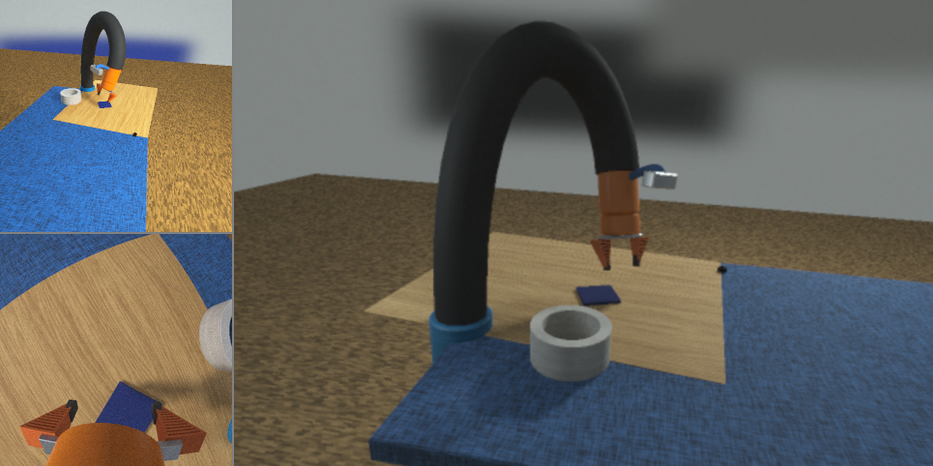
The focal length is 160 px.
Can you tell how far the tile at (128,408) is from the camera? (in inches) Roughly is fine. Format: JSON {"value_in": 8}
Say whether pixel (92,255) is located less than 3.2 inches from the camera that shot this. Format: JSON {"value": false}
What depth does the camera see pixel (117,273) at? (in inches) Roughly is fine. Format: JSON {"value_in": 8}
